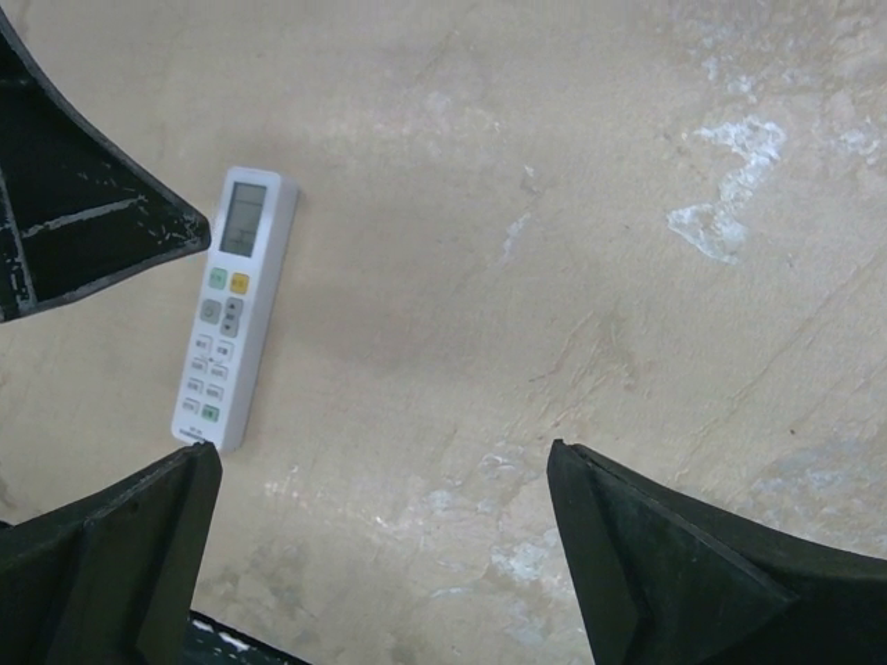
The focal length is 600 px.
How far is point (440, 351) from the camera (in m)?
0.29
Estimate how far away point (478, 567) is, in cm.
27.9
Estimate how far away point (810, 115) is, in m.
0.24
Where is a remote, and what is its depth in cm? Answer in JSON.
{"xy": [259, 200], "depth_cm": 30.9}
